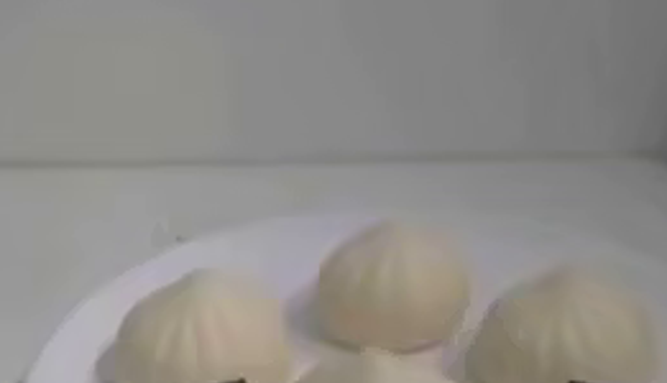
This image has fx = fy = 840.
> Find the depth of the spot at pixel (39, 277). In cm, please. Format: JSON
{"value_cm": 50.9}
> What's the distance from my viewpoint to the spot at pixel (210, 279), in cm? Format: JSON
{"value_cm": 37.7}
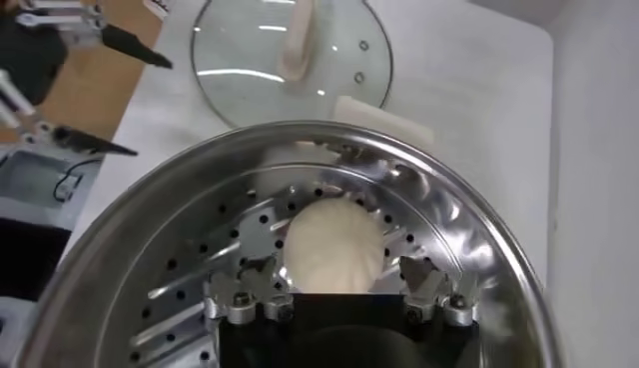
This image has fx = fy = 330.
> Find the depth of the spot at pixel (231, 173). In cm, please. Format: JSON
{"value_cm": 24.7}
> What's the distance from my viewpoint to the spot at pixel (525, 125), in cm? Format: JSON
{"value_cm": 49.8}
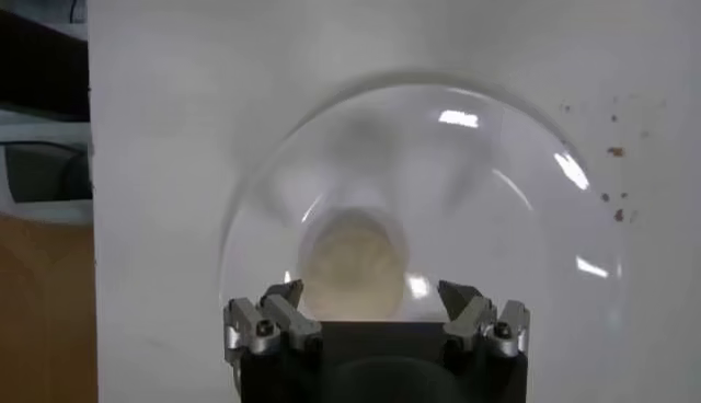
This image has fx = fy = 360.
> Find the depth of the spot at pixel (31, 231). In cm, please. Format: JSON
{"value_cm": 81.9}
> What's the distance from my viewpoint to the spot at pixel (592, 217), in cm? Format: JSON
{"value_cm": 28.3}
